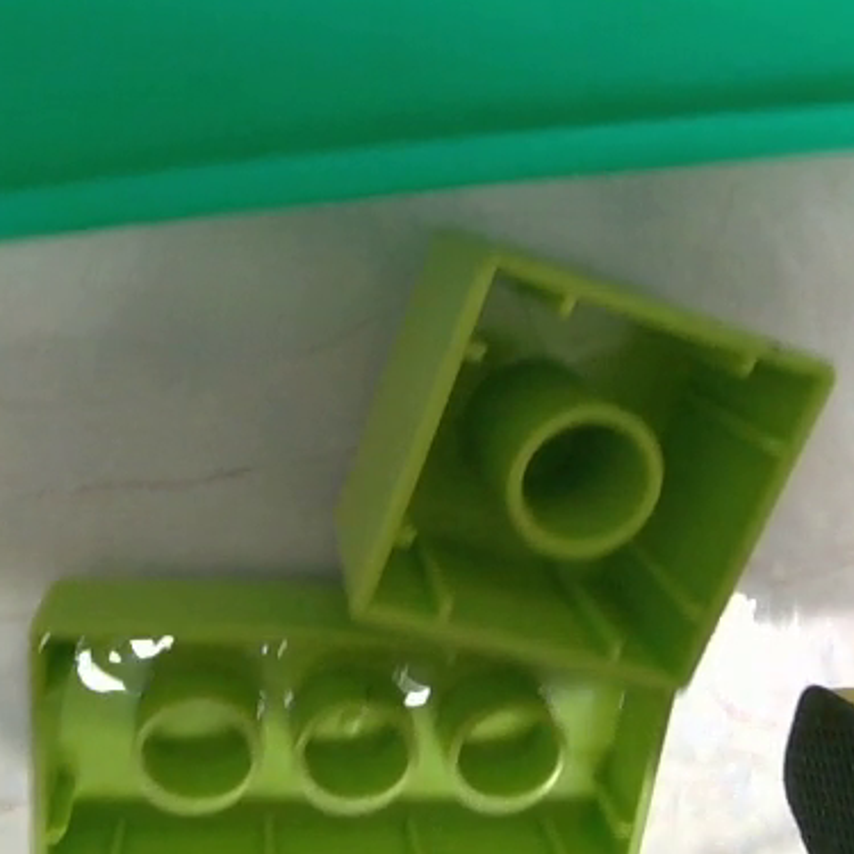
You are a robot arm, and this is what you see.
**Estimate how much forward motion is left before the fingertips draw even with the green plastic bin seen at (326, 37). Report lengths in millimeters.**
20 millimeters.

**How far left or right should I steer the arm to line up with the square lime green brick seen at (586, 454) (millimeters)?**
20 millimeters right.

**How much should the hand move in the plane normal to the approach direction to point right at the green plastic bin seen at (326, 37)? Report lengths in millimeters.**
3 millimeters left; 66 millimeters up.

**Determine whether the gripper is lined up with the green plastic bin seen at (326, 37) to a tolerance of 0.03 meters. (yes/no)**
No.

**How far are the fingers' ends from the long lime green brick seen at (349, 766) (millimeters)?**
3 millimeters.

